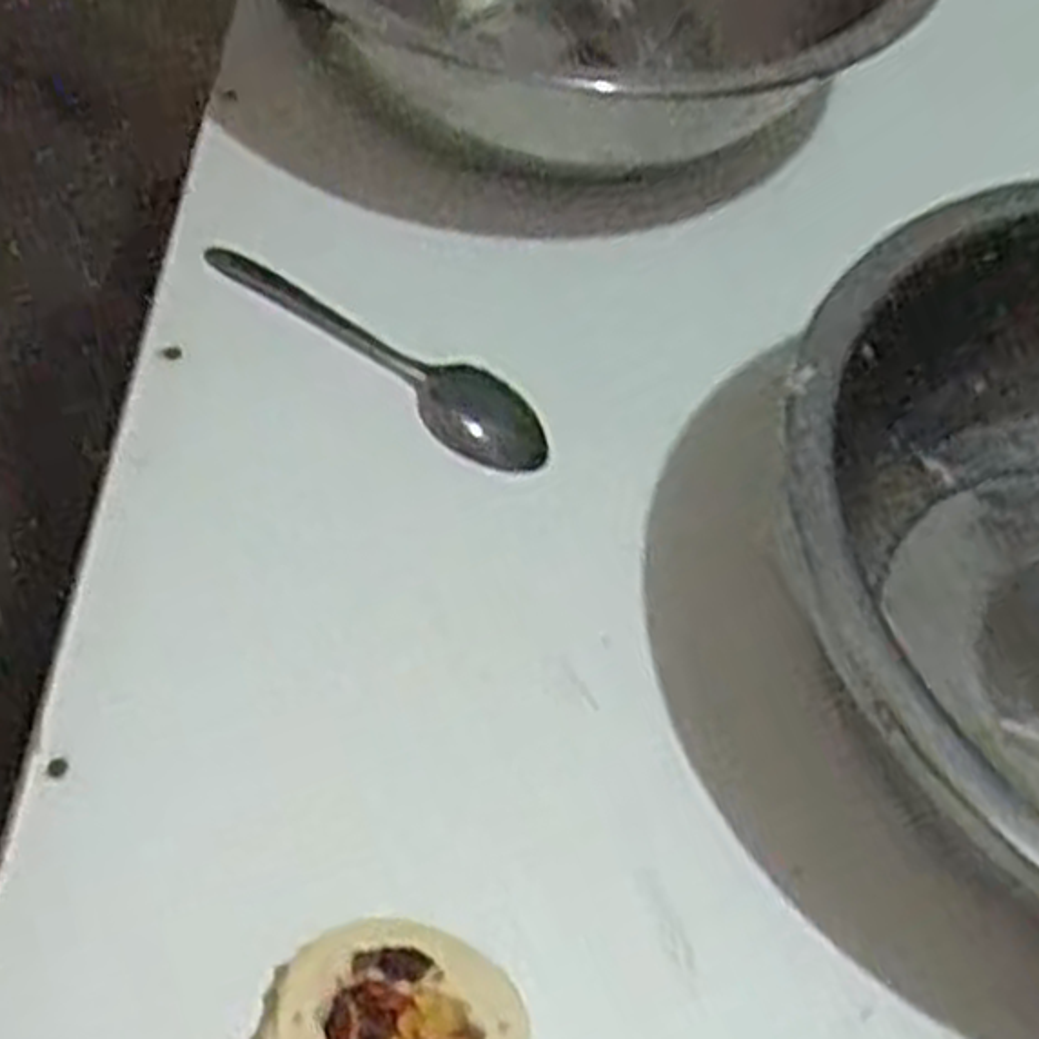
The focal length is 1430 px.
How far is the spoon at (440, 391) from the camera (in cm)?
62.9
